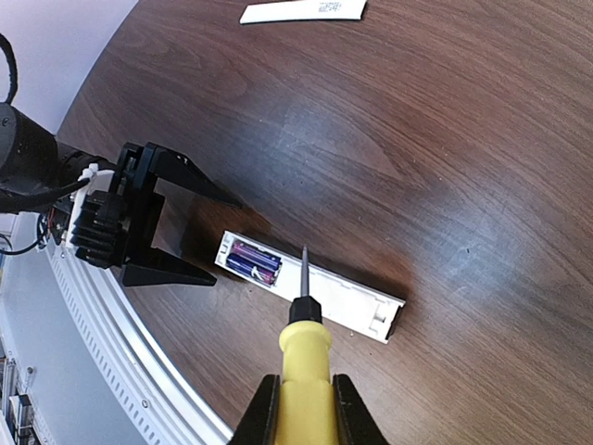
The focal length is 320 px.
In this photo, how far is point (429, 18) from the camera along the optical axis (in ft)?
0.762

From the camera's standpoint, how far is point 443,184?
212 mm

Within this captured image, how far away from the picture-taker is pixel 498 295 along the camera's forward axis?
0.606 feet

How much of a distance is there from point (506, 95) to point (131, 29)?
1.948 feet

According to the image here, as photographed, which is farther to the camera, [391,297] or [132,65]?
[132,65]

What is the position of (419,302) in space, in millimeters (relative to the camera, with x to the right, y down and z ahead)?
(84, 58, 207)

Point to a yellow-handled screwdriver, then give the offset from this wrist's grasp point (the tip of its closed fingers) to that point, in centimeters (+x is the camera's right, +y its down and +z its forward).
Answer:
(303, 356), offset (-0.1, -1.2, -0.1)

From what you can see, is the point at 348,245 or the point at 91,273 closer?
the point at 348,245

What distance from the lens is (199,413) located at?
0.865 feet

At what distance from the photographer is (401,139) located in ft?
0.753

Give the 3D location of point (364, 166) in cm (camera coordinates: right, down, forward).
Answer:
(4.9, -4.2, 23.8)

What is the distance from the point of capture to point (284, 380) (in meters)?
0.085

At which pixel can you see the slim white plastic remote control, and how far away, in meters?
(343, 302), 0.206 meters

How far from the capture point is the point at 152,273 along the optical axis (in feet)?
0.733

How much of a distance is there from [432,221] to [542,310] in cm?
10.7

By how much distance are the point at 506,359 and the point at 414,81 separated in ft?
0.742

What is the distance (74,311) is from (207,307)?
27.4 centimetres

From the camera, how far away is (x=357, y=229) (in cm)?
23.3

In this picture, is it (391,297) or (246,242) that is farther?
(246,242)
